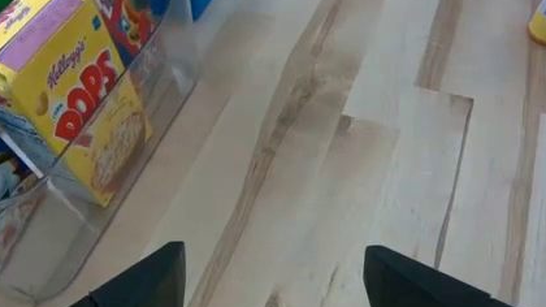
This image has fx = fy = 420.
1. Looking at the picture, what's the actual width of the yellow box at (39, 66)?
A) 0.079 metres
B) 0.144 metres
A) 0.079 metres
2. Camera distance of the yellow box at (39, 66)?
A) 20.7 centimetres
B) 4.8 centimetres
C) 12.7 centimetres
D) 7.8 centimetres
A) 20.7 centimetres
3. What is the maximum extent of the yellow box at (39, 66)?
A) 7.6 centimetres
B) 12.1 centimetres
B) 12.1 centimetres
